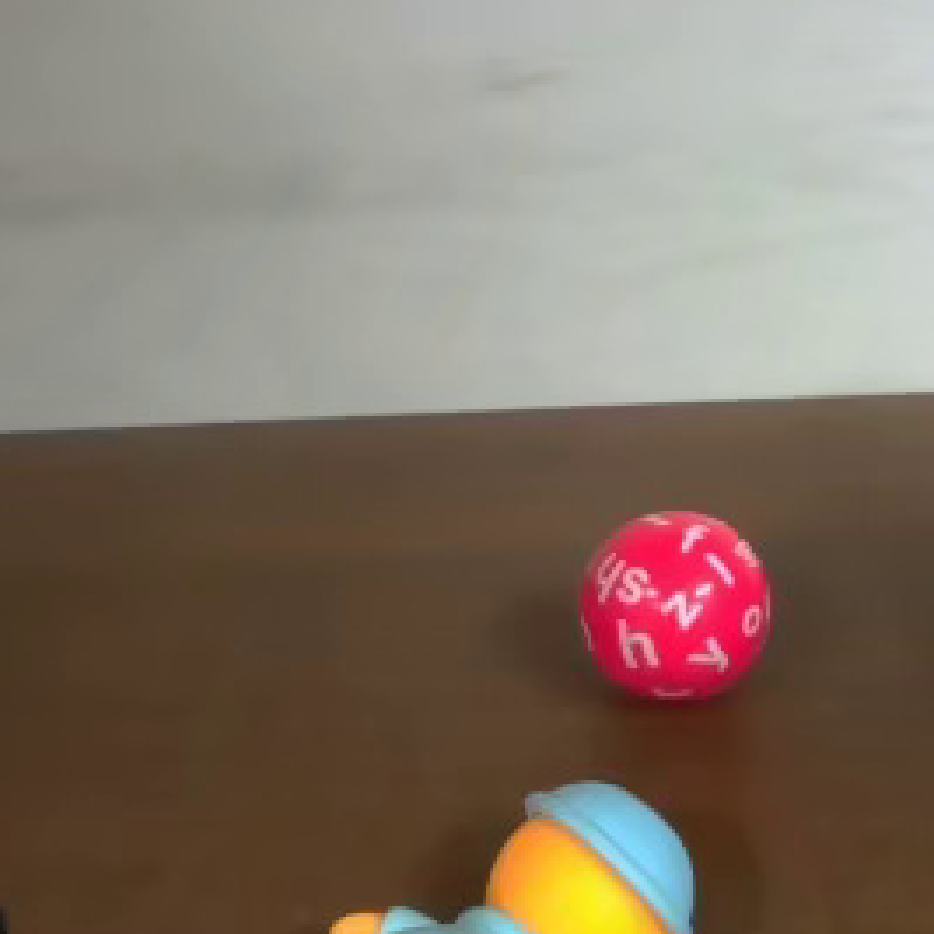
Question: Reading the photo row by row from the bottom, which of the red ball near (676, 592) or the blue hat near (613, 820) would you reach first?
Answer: the blue hat

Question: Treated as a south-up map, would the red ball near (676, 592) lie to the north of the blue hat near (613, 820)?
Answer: no

